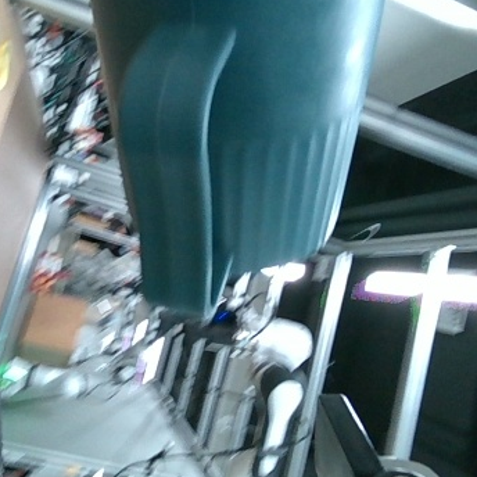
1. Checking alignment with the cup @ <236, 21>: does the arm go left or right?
It's right for the cup @ <236, 21>.
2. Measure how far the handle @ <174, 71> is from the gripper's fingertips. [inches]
roughly 3.9 in
